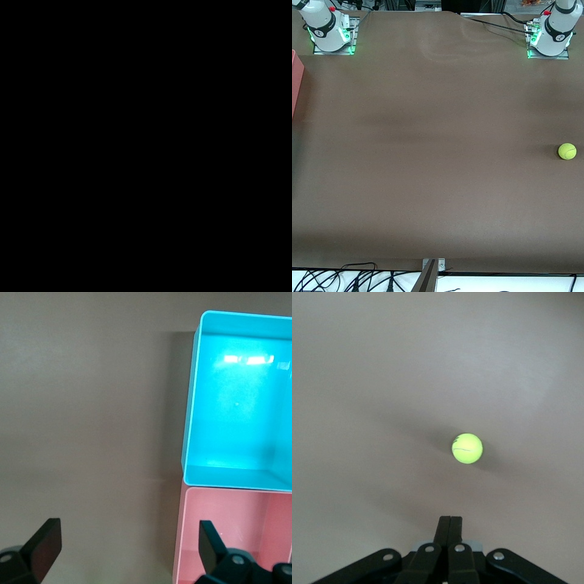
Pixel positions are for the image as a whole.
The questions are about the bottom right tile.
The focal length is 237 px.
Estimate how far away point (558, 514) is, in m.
0.550
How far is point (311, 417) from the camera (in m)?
0.540
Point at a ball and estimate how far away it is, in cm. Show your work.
Location: (466, 449)
Endpoints: (451, 448), (483, 448)
Span in pixels = 483 - 451 = 32 px
Physical span ≈ 6.5 cm
Depth = focal length · physical span / span in pixels = 237 · 6.5 / 32 = 48.1 cm
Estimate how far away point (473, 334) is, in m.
0.486
